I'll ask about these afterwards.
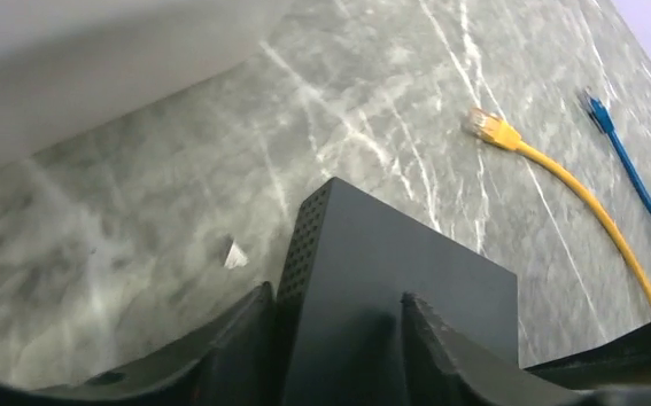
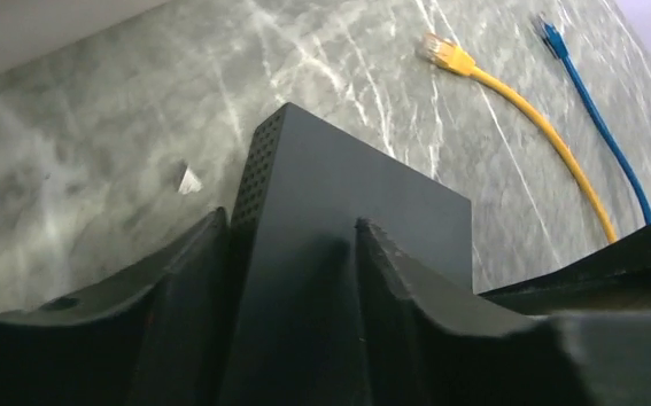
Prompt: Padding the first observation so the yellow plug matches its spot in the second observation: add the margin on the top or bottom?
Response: Bottom

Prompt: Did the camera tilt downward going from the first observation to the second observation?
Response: Yes

